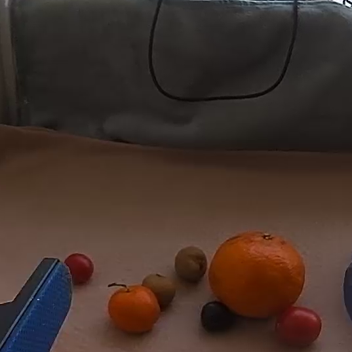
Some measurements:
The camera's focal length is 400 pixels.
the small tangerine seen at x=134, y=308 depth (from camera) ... 27.4 centimetres
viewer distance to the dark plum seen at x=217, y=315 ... 28.1 centimetres
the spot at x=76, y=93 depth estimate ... 48.7 centimetres
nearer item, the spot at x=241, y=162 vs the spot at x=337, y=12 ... the spot at x=337, y=12
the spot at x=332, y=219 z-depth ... 39.5 centimetres
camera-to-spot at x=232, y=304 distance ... 28.3 centimetres
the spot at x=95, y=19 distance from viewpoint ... 43.6 centimetres
